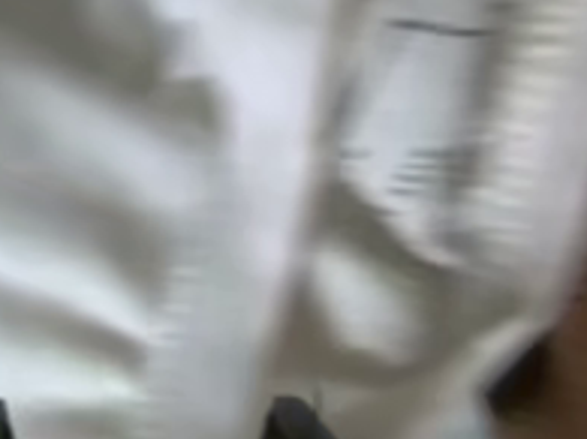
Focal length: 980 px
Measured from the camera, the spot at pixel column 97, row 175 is 16.9 centimeters away.
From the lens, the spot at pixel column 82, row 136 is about 16.7 centimeters away.
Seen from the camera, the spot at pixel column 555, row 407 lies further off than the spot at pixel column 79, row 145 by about 7.8 centimeters.
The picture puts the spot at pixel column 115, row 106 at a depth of 16.5 centimeters.
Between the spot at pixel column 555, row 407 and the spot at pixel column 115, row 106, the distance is 13.6 centimeters.
